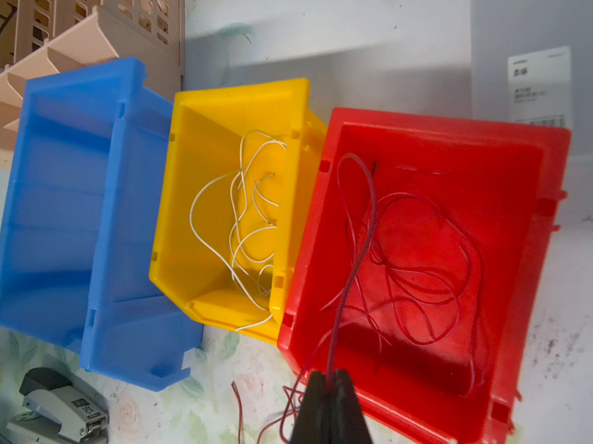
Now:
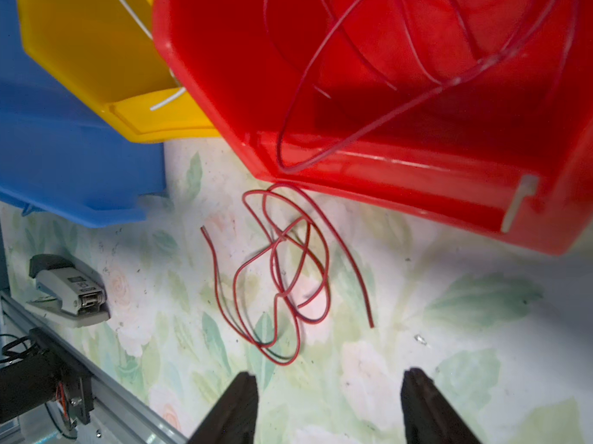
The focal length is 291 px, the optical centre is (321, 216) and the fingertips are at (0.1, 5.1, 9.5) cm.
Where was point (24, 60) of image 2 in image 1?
[143, 280]
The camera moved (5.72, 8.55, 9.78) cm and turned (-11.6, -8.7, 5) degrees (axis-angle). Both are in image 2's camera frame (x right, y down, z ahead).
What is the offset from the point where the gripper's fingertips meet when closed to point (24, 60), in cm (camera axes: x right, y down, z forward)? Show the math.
Same point in image 1: (143, 280)
Lens distortion: small
Corrected for the turn = (143, 280) rotated by (11.6, 8.7, -5) degrees = (206, 229)
Parallax in x = 206 - 24 = 182 px
Pixels from centre = 206 - 321 = -115 px
Depth = (focal length * move right - pixels from centre * move ahead) / parallax = (291 * 5.72 - (-115) * 9.78) / 182 = (1664.52 - (-1124.7)) / 182 = 2789.22 / 182 = 15.3 cm
Right of the camera ≈ -15.7 cm
Down from the camera ≈ -7.7 cm
From the fingertips = (right, down, depth) - fingertips = (-15.7, -7.7, 15.3) - (0.1, 5.1, 9.5) = (-15.8, -12.8, 5.8) cm
Between the fingers? no
